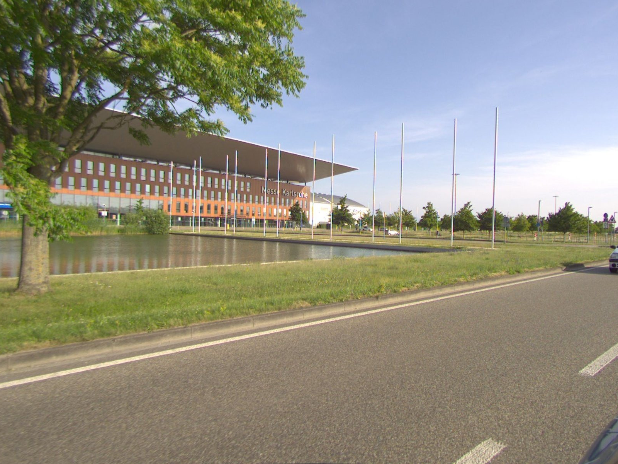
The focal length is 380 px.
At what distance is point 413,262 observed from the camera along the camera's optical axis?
18484mm

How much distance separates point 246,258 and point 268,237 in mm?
31425

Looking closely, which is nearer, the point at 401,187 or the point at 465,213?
the point at 401,187

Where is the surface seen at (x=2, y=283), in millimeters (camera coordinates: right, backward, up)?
(-8440, -10809, -1352)

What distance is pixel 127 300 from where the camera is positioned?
30.2ft

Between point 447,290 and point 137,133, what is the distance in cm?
1082

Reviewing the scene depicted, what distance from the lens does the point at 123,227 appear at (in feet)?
199

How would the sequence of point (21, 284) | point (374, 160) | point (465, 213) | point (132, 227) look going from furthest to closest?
point (465, 213)
point (132, 227)
point (374, 160)
point (21, 284)

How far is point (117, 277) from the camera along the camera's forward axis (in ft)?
40.0

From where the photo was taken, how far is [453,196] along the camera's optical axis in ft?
121

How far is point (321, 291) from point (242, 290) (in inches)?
86.9

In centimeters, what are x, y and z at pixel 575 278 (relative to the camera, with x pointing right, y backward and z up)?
(838, -1186, -141)

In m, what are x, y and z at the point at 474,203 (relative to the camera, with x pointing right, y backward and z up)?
(32.18, -73.78, 5.29)

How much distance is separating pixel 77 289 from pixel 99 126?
159 inches

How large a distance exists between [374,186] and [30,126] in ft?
121

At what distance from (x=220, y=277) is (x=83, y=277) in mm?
4092

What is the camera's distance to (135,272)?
1316 cm

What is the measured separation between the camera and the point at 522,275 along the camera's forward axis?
12.4 metres

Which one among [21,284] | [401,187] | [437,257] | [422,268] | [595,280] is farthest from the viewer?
[401,187]

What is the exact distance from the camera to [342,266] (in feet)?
51.2

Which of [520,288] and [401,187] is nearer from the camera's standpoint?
[520,288]

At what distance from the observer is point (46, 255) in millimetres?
9195

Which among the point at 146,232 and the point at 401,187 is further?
the point at 146,232
